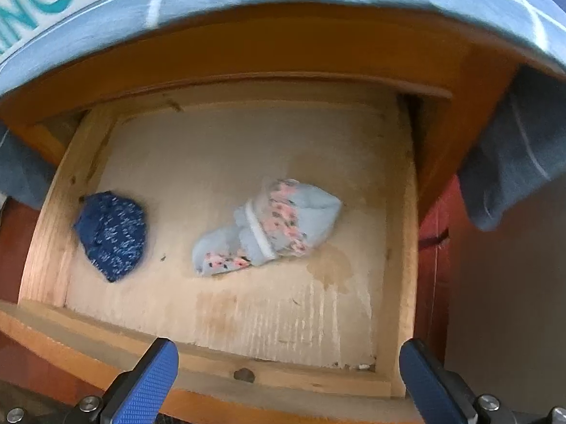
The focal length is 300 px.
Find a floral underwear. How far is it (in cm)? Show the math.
Position in the image: (271, 228)
Opposite edges: (243, 204), (286, 258)
Apparent size = √((286 − 243)² + (258 − 204)²) = 69 px
True size ≈ 5.7 cm
Distance = focal length × true size / apparent size = 300 × 5.7 / 69 = 24.8 cm
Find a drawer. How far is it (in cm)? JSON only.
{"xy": [406, 240], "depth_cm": 19.6}
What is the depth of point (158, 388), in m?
0.090
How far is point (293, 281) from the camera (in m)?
0.251
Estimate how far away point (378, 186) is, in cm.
27.3
